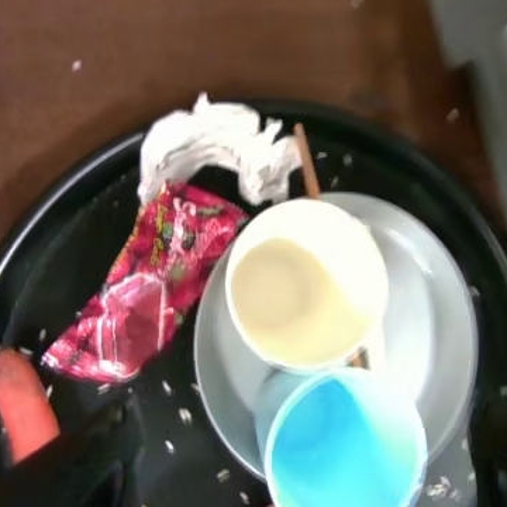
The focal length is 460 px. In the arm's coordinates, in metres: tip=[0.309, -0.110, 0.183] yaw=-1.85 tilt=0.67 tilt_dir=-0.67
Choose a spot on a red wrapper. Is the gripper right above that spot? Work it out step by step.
Red wrapper: at (147, 288)
Where the gripper would land: (215, 358)
Error right in the image ≈ -0.040 m
Error up in the image ≈ 0.039 m
Image right, in the arm's axes = (cos(yaw), sin(yaw)) = (cos(-1.85), sin(-1.85)) = (-0.276, -0.961)
Image up, in the arm's axes = (-sin(yaw), cos(yaw)) = (0.961, -0.276)
Move = error right * image right + error up * image up = -0.040 * (-0.276, -0.961) + 0.039 * (0.961, -0.276) = (0.049, 0.028) m
Goal = tip + move = (0.309, -0.110) + (0.049, 0.028) = (0.358, -0.082) m
Length of the move = sqrt(0.049^2 + 0.028^2) = 0.056 m
Lined up (within 0.02 m)? 0.056 >= 0.02, so no
